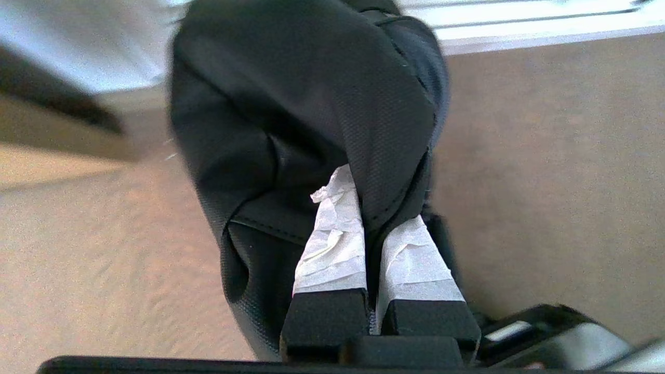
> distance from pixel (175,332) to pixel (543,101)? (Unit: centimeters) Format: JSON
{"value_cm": 94.3}
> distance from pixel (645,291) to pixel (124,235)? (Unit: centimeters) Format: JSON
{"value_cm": 116.5}
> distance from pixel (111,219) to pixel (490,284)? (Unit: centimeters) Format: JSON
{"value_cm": 75.9}
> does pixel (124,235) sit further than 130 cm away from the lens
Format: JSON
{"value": false}
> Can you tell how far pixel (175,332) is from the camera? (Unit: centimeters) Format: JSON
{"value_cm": 57.3}
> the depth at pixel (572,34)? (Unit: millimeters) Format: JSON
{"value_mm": 730}
